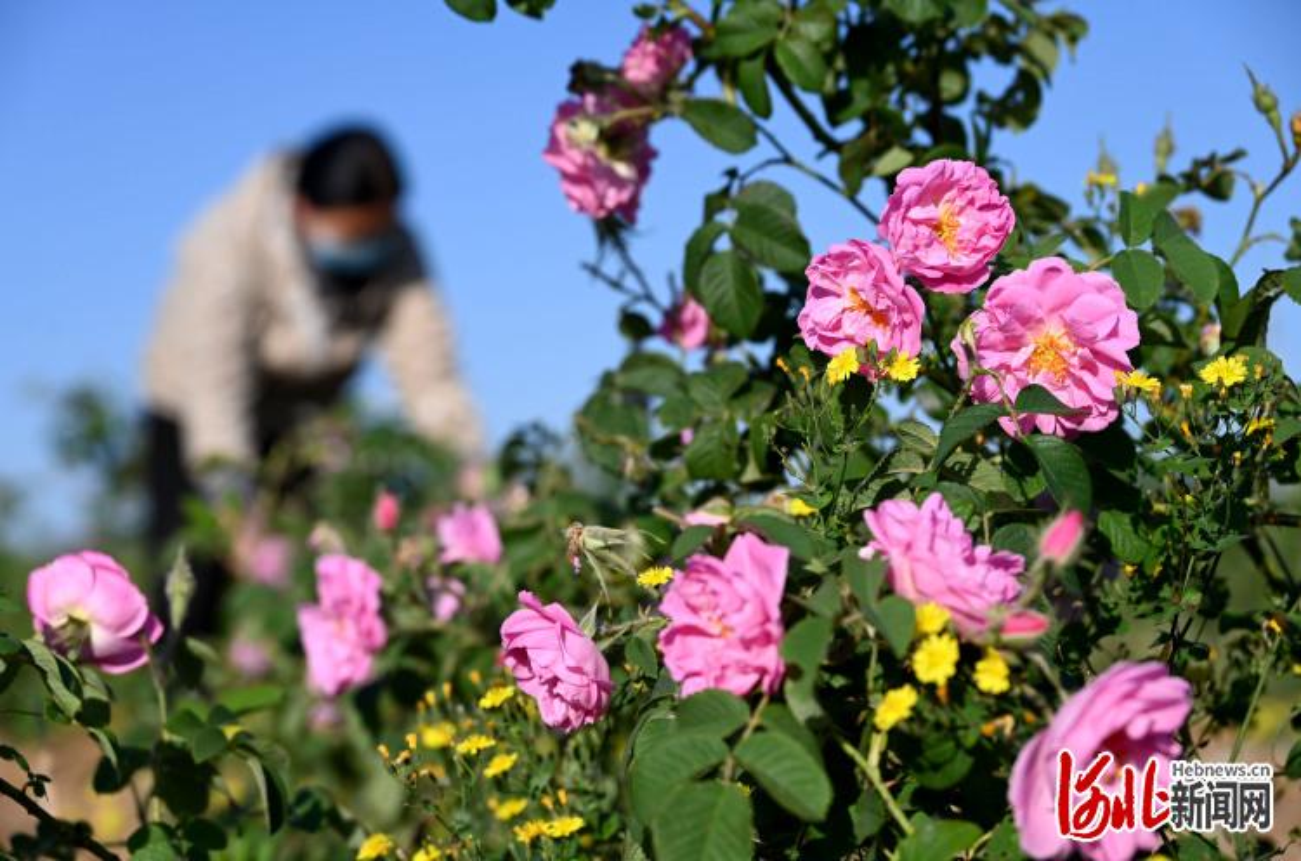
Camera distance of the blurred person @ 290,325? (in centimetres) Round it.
328 centimetres
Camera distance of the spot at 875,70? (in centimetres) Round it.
131 centimetres
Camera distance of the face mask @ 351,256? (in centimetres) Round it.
329 centimetres
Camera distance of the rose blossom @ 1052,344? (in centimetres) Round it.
101 centimetres
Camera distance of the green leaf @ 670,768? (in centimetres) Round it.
89 centimetres
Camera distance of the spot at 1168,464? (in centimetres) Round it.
108 centimetres
